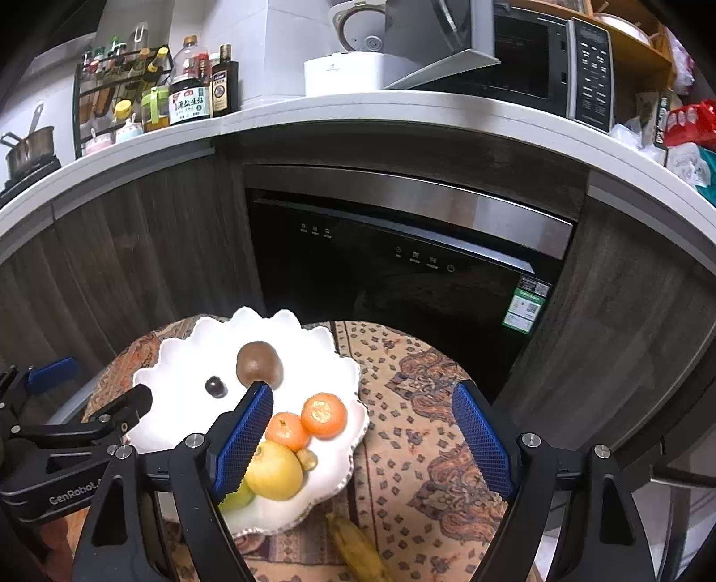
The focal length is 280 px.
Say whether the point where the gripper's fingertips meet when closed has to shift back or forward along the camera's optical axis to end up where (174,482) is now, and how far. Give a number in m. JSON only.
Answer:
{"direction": "back", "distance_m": 0.080}

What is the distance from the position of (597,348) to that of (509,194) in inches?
10.27

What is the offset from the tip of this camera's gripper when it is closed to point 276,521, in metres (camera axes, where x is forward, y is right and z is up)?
(0.040, -0.071, -0.139)

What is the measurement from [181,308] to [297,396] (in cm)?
40.3

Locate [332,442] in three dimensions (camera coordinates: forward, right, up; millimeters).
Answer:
(259, -30, -138)

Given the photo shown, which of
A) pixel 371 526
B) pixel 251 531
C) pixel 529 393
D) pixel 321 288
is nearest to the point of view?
pixel 251 531

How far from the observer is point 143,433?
21.8 centimetres

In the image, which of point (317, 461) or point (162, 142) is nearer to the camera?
point (317, 461)

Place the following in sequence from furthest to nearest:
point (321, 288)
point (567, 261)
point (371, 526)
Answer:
point (321, 288) > point (567, 261) > point (371, 526)

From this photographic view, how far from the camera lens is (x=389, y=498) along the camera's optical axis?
0.229 m

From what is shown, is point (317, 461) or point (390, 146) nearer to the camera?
point (317, 461)

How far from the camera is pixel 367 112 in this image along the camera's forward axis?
0.925 feet

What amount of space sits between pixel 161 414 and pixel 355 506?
252mm

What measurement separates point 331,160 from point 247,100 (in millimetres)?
468

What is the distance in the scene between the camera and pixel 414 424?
0.299 metres

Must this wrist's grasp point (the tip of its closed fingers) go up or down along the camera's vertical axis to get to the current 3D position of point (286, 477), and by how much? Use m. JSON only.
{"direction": "down", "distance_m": 0.107}

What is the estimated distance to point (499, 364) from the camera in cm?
41.2

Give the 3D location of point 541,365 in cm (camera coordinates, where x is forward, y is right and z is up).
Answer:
(36.6, 28.7, -9.0)

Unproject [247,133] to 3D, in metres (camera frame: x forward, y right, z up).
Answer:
(0.430, -0.226, 0.344)

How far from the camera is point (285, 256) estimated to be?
561 mm

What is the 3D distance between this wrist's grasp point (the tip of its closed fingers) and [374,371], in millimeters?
240

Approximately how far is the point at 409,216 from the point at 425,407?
0.257m

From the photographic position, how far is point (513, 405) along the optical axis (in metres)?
0.439

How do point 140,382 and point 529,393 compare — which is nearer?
point 140,382

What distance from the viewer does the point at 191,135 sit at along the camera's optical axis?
14.63 inches

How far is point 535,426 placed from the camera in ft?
1.426

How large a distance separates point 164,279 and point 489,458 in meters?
0.610
